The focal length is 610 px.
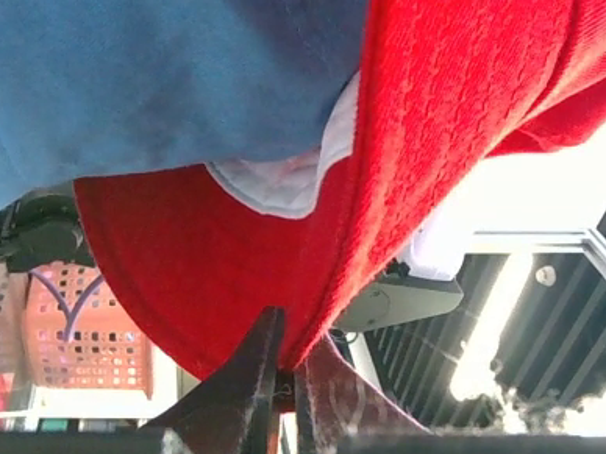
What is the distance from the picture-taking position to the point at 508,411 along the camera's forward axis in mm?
3115

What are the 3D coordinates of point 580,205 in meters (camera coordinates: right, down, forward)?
(0.450, -0.035, 0.985)

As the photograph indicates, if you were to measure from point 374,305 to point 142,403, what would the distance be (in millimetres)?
536

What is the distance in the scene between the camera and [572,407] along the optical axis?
268.3 cm

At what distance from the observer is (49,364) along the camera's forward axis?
0.851m

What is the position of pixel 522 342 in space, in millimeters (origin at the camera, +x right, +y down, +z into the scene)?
(1074, 567, 2958)

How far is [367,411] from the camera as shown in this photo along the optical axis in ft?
0.271

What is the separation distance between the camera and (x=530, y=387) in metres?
2.933

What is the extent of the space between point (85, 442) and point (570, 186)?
102.6cm

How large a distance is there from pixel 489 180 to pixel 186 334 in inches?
32.67

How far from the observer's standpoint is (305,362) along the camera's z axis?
104 millimetres

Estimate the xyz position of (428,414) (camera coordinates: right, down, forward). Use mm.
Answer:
(786, 1174, 3771)

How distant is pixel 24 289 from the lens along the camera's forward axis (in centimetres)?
84.7

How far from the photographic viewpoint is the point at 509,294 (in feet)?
9.822

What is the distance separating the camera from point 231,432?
0.237ft
